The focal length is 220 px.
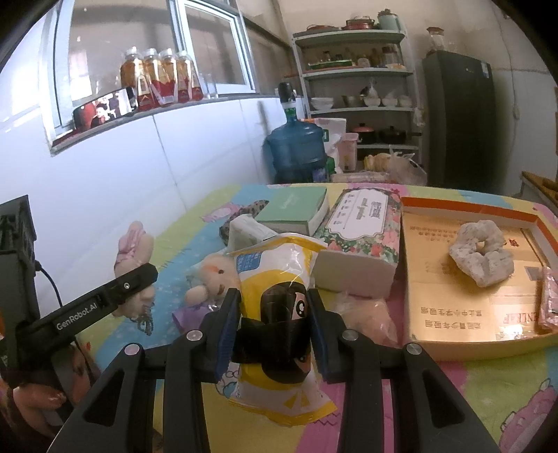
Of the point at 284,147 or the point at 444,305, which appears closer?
the point at 444,305

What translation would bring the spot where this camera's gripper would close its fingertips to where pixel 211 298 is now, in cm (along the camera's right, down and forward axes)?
(-6.0, 1.9, 6.0)

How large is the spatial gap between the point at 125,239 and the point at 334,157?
123.5cm

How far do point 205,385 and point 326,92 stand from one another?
7.340 feet

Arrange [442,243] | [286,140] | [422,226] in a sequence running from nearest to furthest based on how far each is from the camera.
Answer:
[442,243], [422,226], [286,140]

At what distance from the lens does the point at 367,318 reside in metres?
0.132

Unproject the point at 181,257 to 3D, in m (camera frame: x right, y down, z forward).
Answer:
(-0.151, 0.030, 0.324)

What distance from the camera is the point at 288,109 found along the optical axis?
83.8cm

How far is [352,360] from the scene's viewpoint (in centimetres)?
6.3

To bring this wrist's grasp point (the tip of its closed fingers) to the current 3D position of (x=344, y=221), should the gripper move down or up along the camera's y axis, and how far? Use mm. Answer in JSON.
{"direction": "up", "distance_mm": 54}

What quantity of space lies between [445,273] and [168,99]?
62.9 centimetres

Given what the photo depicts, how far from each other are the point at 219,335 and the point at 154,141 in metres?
0.484

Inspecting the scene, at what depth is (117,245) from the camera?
335mm

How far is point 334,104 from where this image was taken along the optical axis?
161.9 centimetres

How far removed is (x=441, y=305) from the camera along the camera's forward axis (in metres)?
0.151

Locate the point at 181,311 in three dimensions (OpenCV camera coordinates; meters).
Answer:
(-0.089, 0.069, 0.184)

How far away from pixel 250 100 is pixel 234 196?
58.3 centimetres

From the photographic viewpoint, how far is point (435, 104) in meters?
1.168

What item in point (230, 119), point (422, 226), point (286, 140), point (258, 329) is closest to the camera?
point (258, 329)

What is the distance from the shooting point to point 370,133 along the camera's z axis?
5.265 ft

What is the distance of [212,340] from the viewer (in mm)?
76

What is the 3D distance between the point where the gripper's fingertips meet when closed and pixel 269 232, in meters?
0.084

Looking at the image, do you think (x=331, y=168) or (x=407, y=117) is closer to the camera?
(x=331, y=168)

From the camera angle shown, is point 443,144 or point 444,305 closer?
point 444,305

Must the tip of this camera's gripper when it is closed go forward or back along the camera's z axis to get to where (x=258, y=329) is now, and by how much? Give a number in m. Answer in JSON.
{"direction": "back", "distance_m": 0.034}

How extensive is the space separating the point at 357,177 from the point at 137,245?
896 mm

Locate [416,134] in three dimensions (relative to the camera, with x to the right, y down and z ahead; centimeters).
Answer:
(121.7, -89.4, 138.6)
